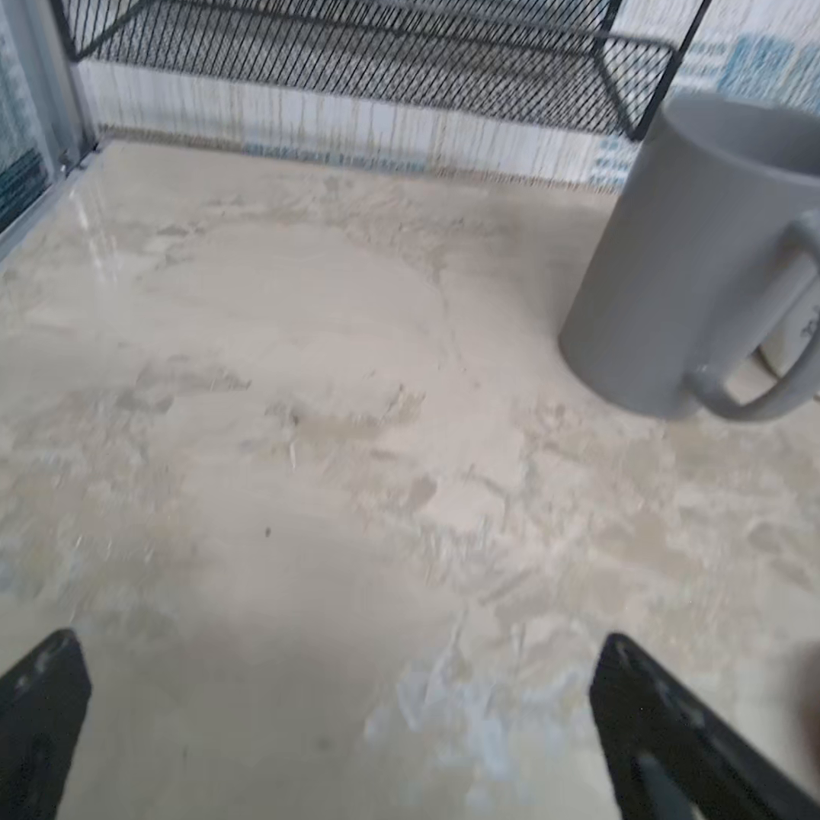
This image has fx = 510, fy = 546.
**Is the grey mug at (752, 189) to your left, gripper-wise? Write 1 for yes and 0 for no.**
0

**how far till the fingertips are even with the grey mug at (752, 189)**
~4.6 inches

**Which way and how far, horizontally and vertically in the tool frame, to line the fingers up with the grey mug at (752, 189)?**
right by 5.5 inches / up by 2.4 inches

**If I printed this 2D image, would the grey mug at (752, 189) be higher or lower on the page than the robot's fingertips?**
higher

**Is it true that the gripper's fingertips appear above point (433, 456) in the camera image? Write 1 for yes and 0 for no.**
0

